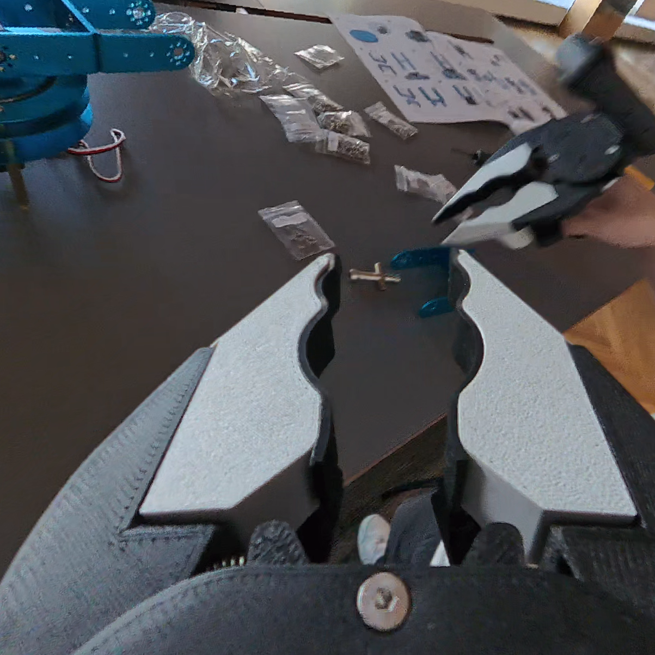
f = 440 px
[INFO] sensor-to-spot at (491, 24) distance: 94 centimetres
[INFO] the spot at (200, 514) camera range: 7 centimetres
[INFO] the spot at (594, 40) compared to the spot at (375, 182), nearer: The spot at (594, 40)
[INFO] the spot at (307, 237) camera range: 38 centimetres
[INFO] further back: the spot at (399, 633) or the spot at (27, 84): The spot at (27, 84)
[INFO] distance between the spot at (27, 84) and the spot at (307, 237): 20 centimetres
